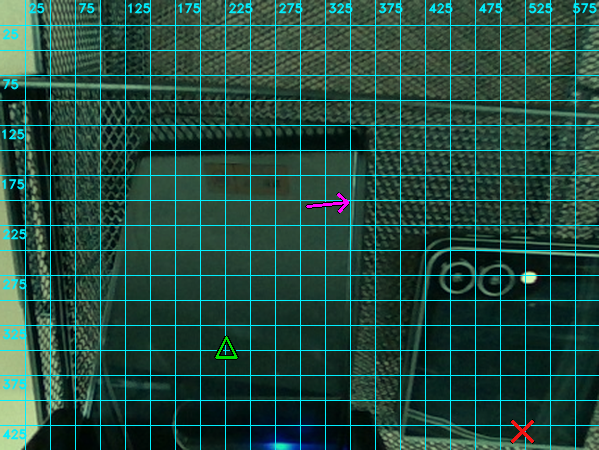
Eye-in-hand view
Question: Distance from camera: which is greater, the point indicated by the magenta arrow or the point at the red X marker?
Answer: the point at the red X marker

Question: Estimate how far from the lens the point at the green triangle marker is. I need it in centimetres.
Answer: about 14.3 cm

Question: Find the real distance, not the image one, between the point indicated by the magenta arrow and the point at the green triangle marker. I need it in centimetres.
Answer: about 5.4 cm

